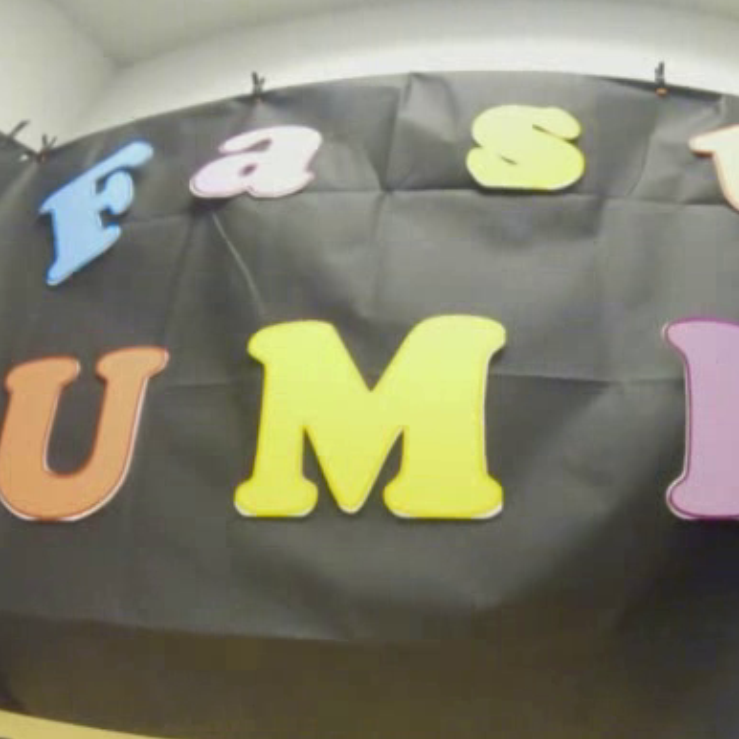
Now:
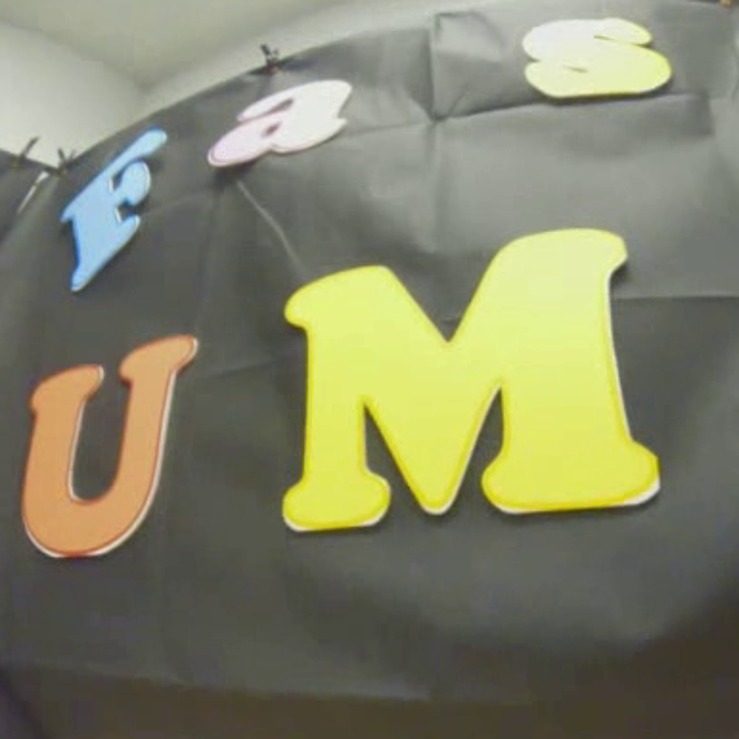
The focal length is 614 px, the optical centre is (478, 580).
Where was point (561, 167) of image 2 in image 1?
[475, 253]
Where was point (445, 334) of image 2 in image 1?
[368, 384]
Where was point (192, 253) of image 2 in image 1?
[167, 273]
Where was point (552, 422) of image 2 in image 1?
[436, 458]
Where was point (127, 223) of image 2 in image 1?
[107, 230]
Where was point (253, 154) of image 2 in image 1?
[230, 191]
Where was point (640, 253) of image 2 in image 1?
[516, 339]
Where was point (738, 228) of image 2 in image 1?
[591, 323]
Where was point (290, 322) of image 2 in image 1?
[251, 356]
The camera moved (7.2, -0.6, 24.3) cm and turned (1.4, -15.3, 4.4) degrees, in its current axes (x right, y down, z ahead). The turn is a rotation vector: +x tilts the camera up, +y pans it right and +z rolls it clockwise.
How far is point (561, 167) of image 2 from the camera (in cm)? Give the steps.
Same point in image 1: (475, 253)
Lens distortion: too large to triangulate
Estimated depth ≈ 51.5 cm
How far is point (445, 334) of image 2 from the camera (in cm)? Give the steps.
Same point in image 1: (368, 384)
Lens distortion: too large to triangulate
Estimated depth ≈ 53.7 cm
